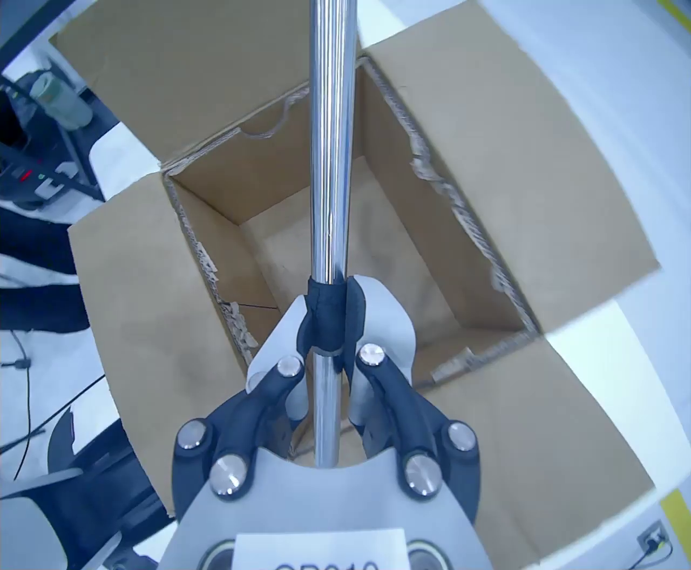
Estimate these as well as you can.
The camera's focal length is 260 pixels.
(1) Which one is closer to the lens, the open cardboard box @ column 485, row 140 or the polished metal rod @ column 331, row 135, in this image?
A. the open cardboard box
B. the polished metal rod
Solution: B
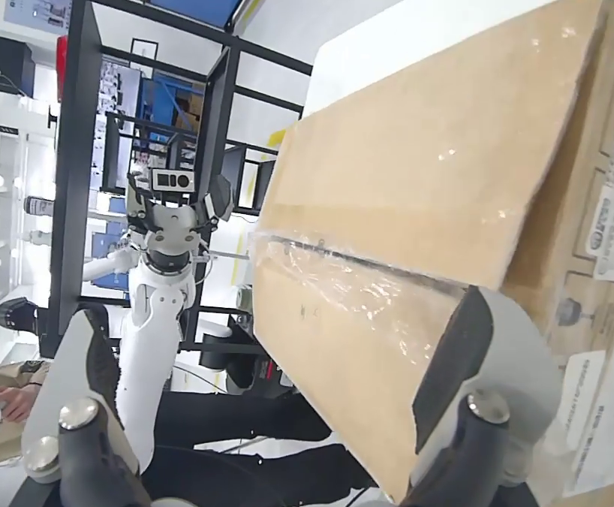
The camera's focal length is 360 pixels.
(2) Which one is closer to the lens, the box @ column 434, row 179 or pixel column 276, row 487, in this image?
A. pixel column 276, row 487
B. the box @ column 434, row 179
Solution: B
